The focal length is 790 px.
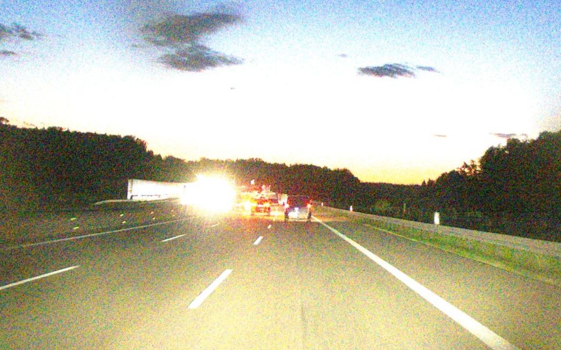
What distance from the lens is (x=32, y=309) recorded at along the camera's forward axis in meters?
11.1

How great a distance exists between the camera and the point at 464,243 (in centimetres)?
2927

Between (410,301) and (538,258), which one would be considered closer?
(410,301)

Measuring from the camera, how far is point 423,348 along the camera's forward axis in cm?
851

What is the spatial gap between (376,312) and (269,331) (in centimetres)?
238

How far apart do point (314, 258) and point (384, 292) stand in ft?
28.2

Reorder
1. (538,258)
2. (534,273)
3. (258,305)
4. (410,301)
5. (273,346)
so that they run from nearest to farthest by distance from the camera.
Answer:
1. (273,346)
2. (258,305)
3. (410,301)
4. (534,273)
5. (538,258)

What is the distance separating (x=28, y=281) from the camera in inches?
579

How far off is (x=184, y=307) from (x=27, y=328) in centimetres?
262

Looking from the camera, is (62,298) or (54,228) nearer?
(62,298)

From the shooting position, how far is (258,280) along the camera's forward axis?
1582 cm

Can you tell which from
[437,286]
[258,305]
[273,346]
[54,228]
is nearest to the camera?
[273,346]

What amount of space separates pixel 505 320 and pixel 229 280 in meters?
6.52

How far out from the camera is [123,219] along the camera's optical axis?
4811 centimetres

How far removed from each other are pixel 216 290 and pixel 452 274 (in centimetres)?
636

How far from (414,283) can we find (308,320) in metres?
5.79

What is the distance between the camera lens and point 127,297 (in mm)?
12776

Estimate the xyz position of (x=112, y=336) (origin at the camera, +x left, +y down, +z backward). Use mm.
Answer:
(1899, 1753, -9002)

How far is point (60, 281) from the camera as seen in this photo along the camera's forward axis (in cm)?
1497

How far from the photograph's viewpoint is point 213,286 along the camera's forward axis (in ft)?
47.1

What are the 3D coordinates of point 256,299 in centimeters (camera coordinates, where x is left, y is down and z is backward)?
(40, 193, -1269)

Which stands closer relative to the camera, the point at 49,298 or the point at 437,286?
the point at 49,298

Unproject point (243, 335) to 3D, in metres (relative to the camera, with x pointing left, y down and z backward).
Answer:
(0.44, 1.81, -9.28)
